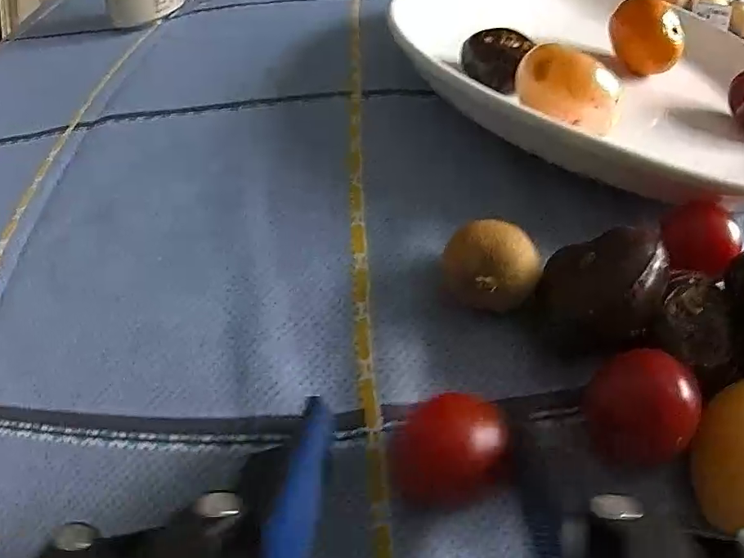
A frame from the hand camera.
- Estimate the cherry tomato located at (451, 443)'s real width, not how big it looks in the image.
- 1.0 inches
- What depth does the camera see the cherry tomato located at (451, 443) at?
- 4.1 inches
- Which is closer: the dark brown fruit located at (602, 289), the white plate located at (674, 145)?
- the dark brown fruit
